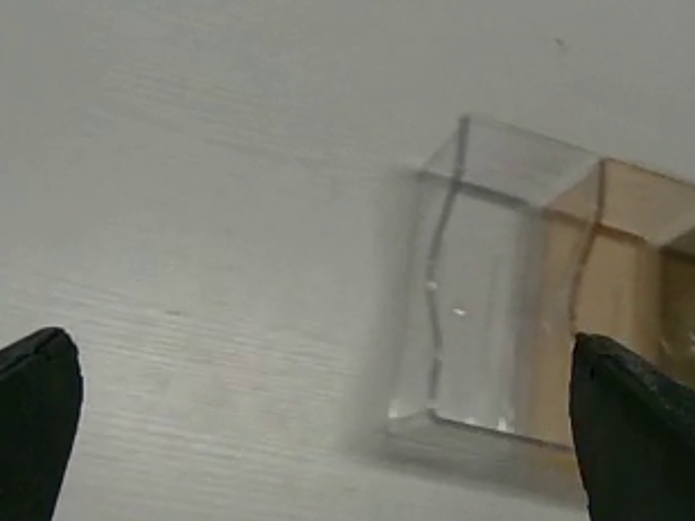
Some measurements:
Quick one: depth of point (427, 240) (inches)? 19.2 in
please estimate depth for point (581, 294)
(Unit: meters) 0.511 m
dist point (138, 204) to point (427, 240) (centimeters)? 15.6 cm
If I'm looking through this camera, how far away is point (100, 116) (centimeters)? 44.9 cm
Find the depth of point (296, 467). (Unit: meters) 0.429 m
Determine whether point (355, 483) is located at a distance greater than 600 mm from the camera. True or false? false
